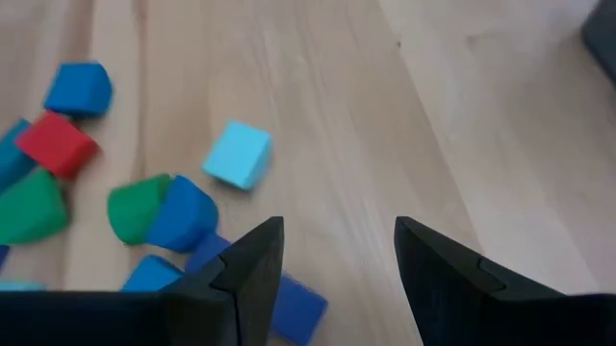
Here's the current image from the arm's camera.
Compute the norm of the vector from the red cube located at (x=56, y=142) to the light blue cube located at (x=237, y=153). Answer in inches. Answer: Around 4.7 in, point to point.
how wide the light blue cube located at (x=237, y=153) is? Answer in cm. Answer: I'd estimate 3.4 cm.
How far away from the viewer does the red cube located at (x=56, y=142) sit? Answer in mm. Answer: The red cube located at (x=56, y=142) sits about 195 mm away.
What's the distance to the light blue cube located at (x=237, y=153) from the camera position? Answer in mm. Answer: About 185 mm.
